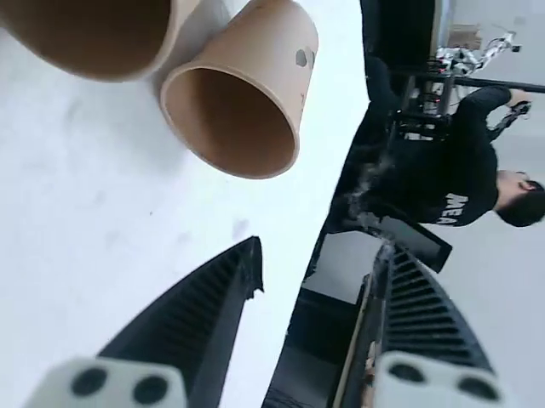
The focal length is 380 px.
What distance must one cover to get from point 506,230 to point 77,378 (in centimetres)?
241.4

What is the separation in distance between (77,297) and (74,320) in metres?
0.01

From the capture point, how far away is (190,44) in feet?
0.79

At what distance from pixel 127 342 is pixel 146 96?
0.16 m

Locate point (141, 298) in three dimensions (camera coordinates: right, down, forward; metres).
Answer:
(-0.088, 0.060, 0.243)

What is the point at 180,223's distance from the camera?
26.9 cm

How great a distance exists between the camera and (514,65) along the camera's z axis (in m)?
2.60

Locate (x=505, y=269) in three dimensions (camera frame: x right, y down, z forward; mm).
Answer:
(1194, 345, 2052)

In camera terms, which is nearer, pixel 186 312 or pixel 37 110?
pixel 186 312

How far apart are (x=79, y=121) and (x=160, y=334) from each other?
13.0 cm

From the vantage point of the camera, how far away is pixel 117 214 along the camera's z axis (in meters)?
0.21

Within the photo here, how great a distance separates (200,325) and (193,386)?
0.059 ft

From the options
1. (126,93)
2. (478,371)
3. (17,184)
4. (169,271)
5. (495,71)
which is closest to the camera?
(478,371)

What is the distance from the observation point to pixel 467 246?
2.13m

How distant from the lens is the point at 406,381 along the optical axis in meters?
0.07

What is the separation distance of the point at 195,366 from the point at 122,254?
6.14 inches

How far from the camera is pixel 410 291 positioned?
0.333 ft

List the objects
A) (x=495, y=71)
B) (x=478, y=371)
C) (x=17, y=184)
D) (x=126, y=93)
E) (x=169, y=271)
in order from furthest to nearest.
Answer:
1. (x=495, y=71)
2. (x=169, y=271)
3. (x=126, y=93)
4. (x=17, y=184)
5. (x=478, y=371)

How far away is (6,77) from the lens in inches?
5.66

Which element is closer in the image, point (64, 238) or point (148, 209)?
point (64, 238)

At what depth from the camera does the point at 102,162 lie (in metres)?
0.20

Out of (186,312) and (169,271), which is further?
(169,271)

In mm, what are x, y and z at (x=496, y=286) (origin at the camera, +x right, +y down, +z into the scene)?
(1135, 435, 2026)
